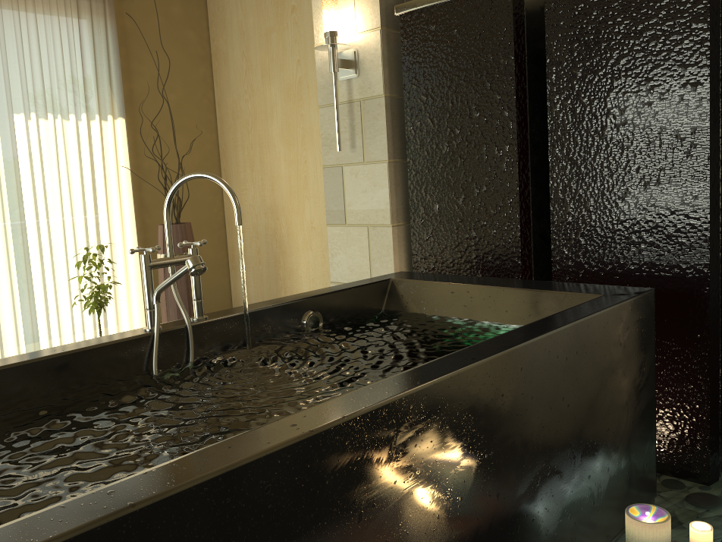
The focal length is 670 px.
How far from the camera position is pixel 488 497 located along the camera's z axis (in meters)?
1.52

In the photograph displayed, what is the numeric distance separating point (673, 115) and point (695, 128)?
0.09 meters

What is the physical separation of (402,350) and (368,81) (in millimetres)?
1656

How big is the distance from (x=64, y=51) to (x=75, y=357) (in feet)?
8.93

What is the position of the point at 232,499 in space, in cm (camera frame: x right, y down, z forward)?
(-19, 34, 101)

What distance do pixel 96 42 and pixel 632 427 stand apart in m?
3.58

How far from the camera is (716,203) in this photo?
2308mm

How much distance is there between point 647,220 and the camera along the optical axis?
2.43 m

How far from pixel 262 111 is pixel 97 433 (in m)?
3.15

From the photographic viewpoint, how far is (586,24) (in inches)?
97.6

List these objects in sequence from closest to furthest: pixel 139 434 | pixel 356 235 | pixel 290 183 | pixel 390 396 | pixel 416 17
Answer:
pixel 390 396 → pixel 139 434 → pixel 416 17 → pixel 356 235 → pixel 290 183

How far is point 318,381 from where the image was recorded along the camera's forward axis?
5.80ft

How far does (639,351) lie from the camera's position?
2.11 metres

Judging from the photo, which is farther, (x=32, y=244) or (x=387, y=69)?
(x=32, y=244)

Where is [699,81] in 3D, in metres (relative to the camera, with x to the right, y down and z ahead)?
(1.13, -0.63, 2.25)

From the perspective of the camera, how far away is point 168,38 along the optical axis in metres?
4.37

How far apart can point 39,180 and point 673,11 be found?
10.8 ft

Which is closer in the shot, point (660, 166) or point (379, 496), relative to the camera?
point (379, 496)

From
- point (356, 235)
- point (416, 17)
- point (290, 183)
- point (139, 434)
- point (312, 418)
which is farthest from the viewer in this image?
point (290, 183)

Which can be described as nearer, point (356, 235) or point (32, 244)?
point (356, 235)

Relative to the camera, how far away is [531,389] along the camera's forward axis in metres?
1.63

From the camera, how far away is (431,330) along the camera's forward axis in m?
2.27

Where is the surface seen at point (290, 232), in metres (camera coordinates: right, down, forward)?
(-0.45, -0.24, 4.29)
